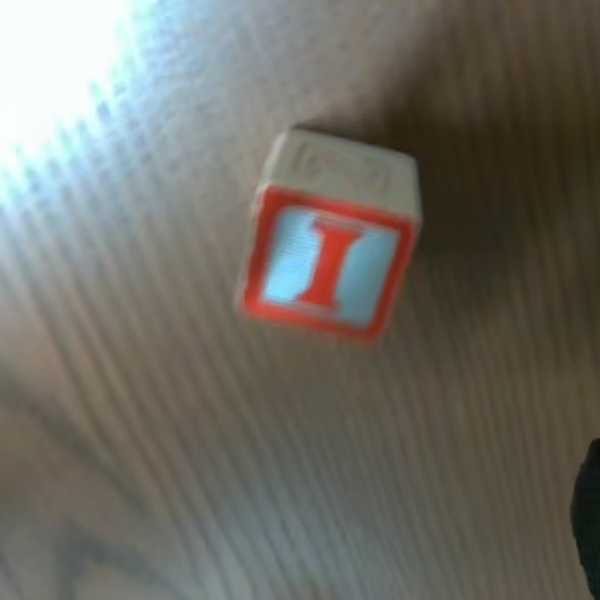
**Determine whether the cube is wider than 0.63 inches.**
yes

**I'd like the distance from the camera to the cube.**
The depth is 4.7 inches.

